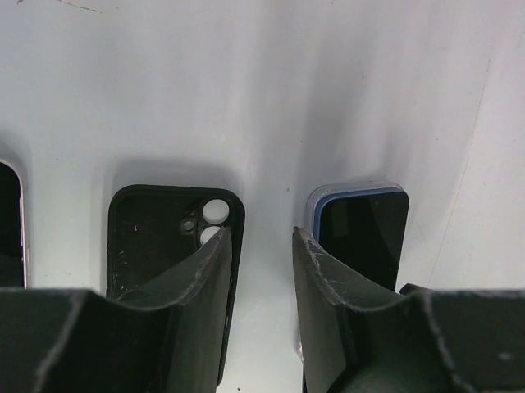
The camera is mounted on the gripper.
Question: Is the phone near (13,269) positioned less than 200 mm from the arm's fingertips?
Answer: Yes

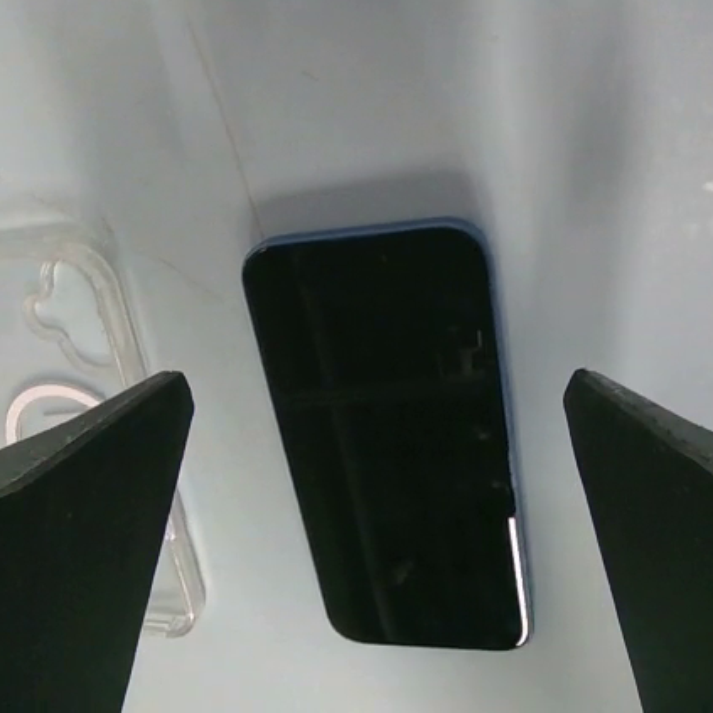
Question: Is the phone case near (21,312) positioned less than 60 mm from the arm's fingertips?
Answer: No

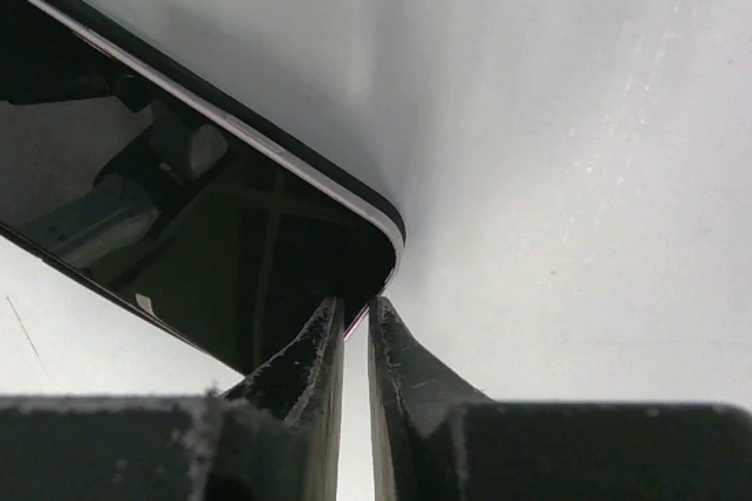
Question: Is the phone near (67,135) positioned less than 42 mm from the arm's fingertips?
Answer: No

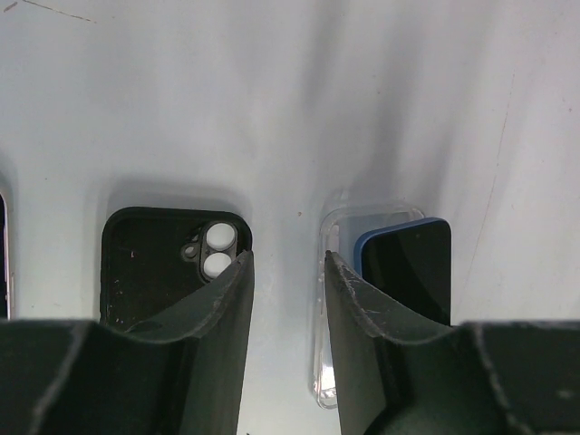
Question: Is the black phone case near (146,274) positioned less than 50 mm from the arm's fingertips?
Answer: No

